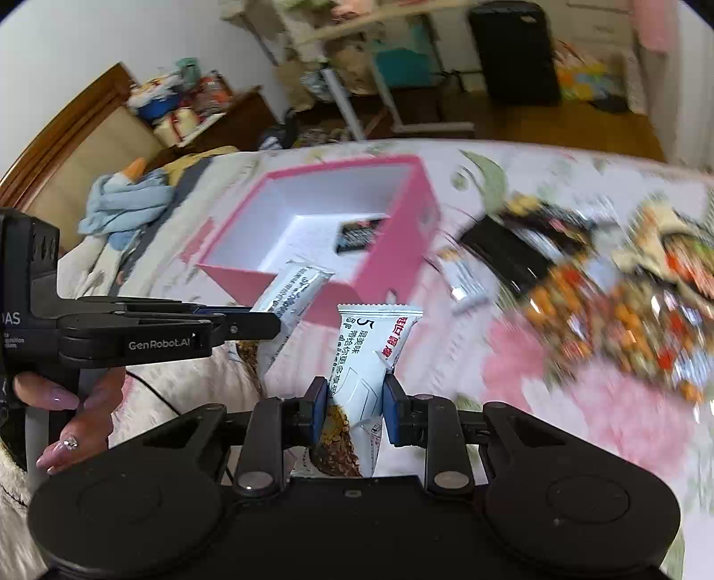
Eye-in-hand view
- the surface at (593, 484) depth (from camera): 2 in.
- distance between the surface at (317, 347) and the surface at (483, 282): 8 in.
- the surface at (317, 347) camera distance: 16 in.
- viewer distance to the surface at (207, 414): 3 in.
- camera depth of the surface at (483, 282): 14 in.
